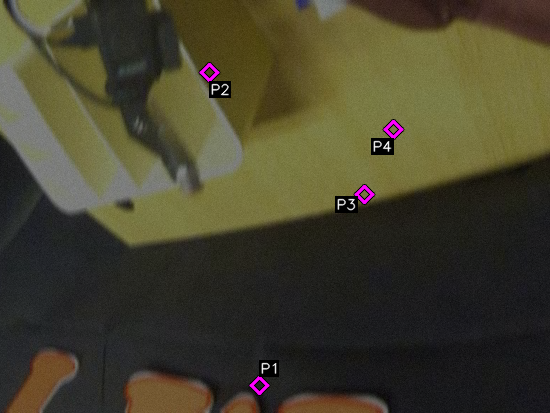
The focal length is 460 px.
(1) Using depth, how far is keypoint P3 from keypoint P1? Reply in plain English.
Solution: Around 14.3 inches.
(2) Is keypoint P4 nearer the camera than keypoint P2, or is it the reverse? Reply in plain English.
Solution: Keypoint P2 is nearer.
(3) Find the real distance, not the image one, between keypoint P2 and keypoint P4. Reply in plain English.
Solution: I get 11.3 inches.
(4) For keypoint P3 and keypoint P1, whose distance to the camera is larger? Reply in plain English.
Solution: Keypoint P3 is deeper.
